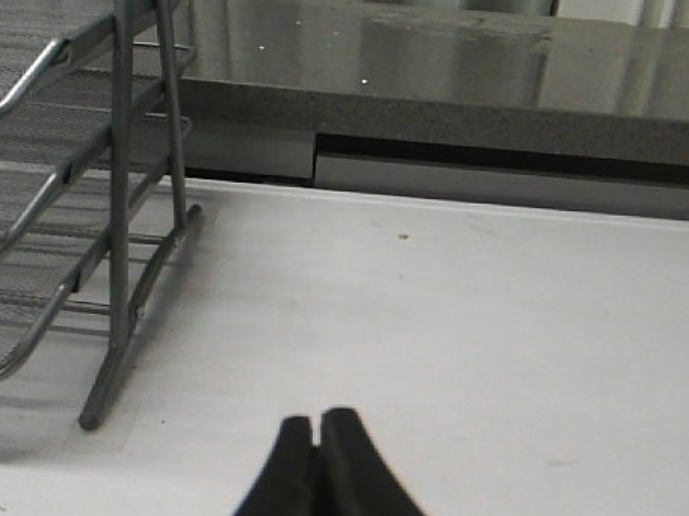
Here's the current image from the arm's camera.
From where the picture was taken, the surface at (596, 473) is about 39 cm away.
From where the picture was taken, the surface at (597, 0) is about 111 cm away.
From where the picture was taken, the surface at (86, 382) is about 41 cm away.
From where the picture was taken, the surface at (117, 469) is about 36 cm away.
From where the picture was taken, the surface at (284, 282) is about 54 cm away.
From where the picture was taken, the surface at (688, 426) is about 43 cm away.
